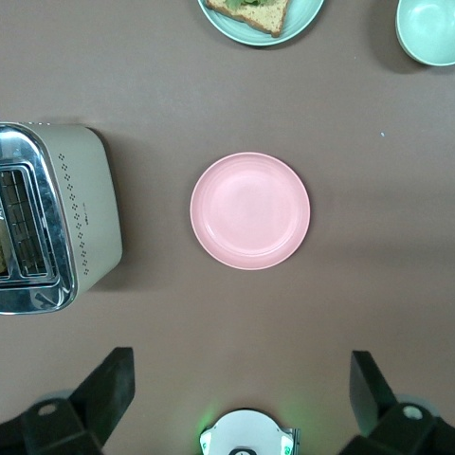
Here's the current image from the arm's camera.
depth from camera for the light blue plate located at 298,21
A. 81.9 cm
B. 54.9 cm
Answer:
B
depth from camera for the green bowl
A. 36.6 cm
B. 119.6 cm
C. 80.5 cm
D. 54.3 cm
Answer:
D
depth from camera for the pink plate located at 249,208
A. 62.7 cm
B. 37.2 cm
Answer:
A
To pick up the pink plate located at 249,208, how wide is it across?
A. 43.4 cm
B. 9.3 cm
C. 20.0 cm
D. 94.1 cm
Answer:
C
